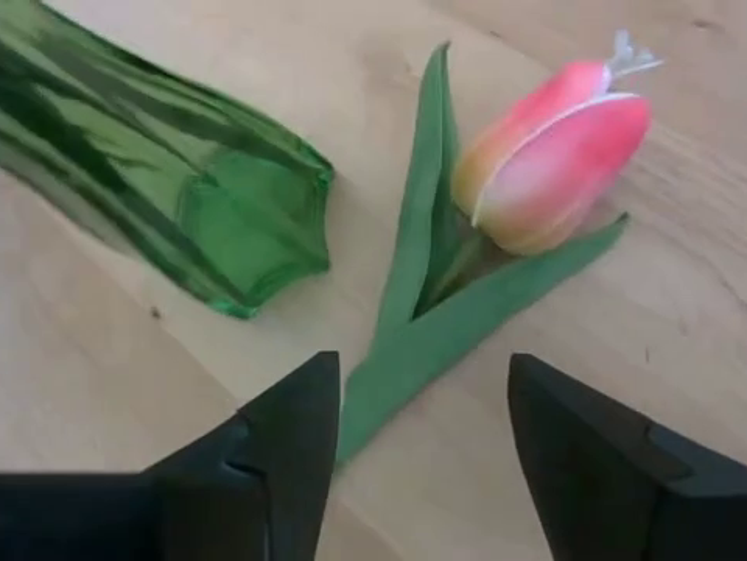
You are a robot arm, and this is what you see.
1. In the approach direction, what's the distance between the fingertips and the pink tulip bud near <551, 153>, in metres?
approx. 0.014 metres
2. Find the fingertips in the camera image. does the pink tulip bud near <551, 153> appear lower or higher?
higher
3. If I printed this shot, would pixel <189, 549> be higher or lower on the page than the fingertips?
lower
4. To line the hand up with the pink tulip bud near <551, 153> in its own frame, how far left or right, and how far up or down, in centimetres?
2.6 centimetres to the right and 4.4 centimetres up
